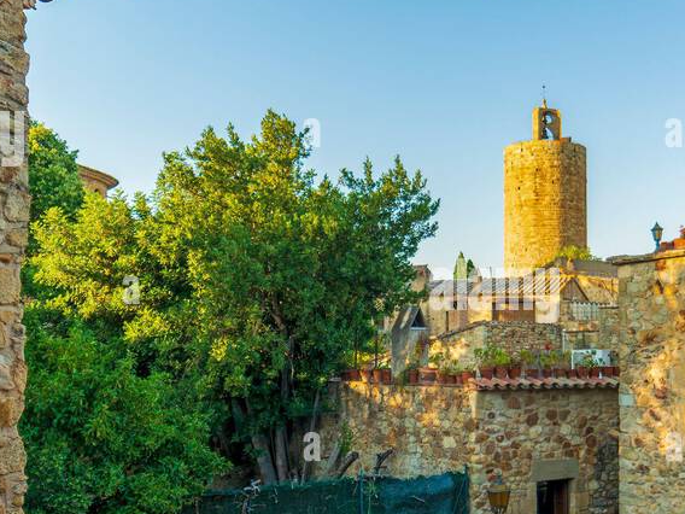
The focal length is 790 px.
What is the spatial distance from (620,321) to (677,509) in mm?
3022

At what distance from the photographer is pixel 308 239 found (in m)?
15.4

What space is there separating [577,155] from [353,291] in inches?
1204

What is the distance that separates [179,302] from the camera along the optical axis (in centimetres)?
1492

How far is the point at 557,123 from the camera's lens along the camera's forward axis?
43647mm

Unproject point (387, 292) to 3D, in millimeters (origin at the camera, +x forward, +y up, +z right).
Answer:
(15901, -725, 966)

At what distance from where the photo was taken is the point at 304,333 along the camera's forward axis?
1512 cm

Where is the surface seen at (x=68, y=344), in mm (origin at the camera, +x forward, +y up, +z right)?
(9081, -974, -2830)

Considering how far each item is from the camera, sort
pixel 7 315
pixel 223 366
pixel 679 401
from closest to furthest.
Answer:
pixel 7 315, pixel 679 401, pixel 223 366

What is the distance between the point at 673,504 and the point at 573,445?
195cm

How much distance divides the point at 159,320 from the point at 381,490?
5.46 metres

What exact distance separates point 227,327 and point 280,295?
3.81 ft

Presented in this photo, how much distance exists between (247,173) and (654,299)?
27.6ft

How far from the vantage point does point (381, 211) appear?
53.7 ft

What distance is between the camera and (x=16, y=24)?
6.15 m

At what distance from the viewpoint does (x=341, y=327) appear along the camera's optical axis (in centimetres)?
1529

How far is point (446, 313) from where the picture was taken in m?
30.7

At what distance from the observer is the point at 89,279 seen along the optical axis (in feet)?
51.1

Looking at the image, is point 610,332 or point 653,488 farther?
point 610,332

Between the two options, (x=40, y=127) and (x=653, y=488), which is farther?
(x=40, y=127)

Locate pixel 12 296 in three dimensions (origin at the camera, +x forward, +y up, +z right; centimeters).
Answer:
(598, -30, -220)

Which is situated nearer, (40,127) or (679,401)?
(679,401)

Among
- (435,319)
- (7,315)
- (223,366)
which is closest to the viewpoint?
(7,315)
